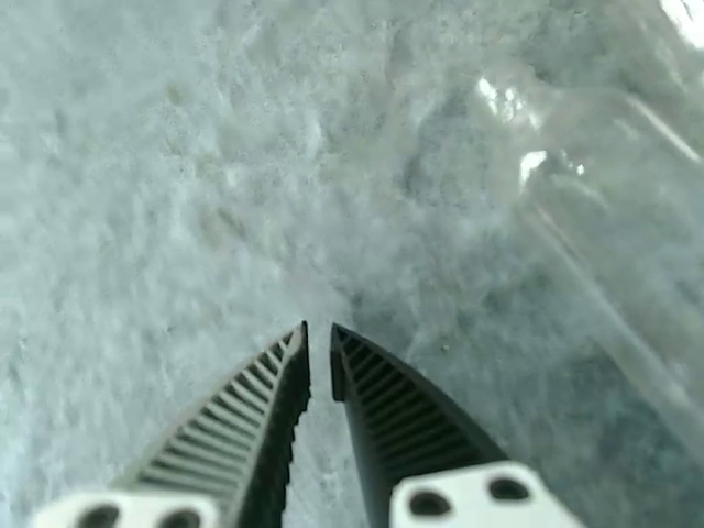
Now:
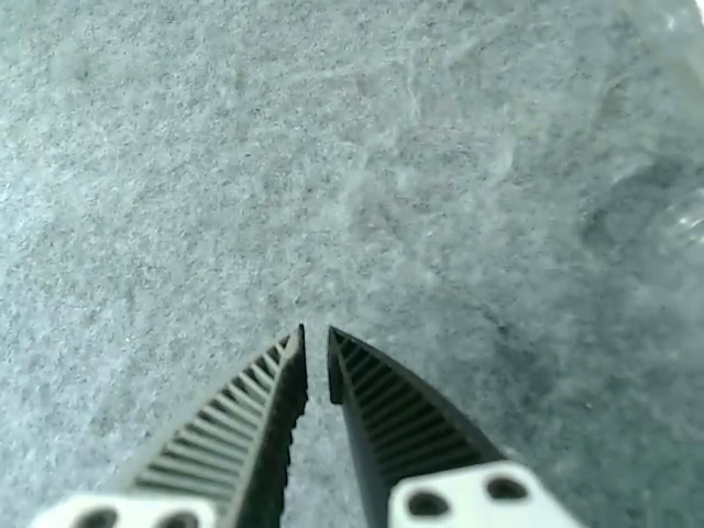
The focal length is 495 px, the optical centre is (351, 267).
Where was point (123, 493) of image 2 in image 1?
on the gripper
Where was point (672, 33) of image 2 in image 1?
out of view
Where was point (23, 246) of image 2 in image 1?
out of view
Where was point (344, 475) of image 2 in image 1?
hidden
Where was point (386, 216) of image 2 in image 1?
[223, 213]
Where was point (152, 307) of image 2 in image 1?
[31, 373]
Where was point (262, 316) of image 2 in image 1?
[135, 349]
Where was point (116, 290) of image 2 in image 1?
out of view
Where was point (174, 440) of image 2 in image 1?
on the gripper
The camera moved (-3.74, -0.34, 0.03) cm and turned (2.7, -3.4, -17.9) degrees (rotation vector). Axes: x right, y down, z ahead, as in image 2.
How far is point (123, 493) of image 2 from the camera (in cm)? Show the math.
Match in image 1: it moves with the camera, so can't triangulate
Estimated depth: about 7.6 cm
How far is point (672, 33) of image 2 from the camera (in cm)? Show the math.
Match in image 1: out of view, so can't triangulate
Estimated depth: about 15.5 cm
